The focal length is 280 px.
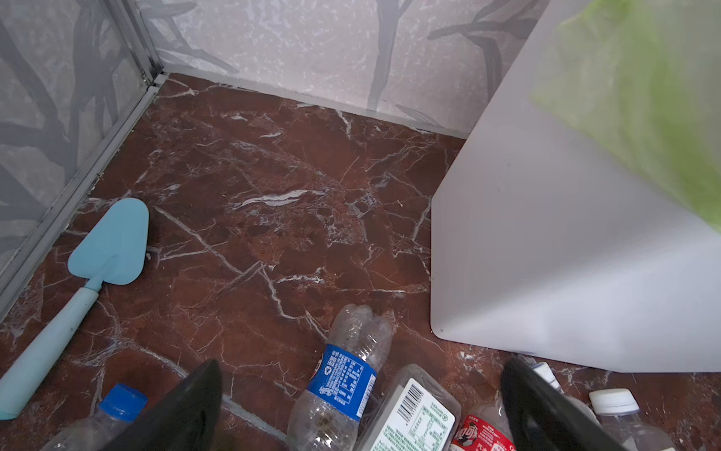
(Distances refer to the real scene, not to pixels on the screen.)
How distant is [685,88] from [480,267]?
16.7cm

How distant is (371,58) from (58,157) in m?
0.459

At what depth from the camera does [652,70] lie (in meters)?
0.117

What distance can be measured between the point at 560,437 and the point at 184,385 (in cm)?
9.8

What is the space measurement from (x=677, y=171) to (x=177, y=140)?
494 mm

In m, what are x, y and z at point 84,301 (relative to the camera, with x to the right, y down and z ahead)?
(-0.274, 0.070, 0.284)

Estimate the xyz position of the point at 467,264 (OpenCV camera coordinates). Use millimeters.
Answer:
(104, 35, 276)

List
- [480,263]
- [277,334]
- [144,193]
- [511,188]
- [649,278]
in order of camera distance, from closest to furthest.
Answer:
[649,278], [511,188], [480,263], [277,334], [144,193]

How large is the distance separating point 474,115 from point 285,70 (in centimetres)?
34.8

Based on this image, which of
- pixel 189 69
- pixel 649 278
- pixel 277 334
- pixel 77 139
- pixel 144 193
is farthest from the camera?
pixel 189 69

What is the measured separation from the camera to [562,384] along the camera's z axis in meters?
0.346

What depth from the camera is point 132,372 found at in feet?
0.915

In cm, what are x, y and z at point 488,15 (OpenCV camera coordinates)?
(17.7, -27.3, 38.2)

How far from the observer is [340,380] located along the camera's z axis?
25.7 centimetres

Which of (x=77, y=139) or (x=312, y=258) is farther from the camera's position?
(x=77, y=139)

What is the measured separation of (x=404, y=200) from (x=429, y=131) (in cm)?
15.7

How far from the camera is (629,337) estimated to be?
0.740 ft

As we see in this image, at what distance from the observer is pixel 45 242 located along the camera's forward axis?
0.328 meters

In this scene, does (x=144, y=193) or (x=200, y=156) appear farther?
(x=200, y=156)

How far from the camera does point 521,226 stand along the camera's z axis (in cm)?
20.1

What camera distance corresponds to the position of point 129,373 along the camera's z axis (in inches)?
10.95

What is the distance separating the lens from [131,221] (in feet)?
1.054

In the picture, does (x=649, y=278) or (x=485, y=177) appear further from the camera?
(x=485, y=177)
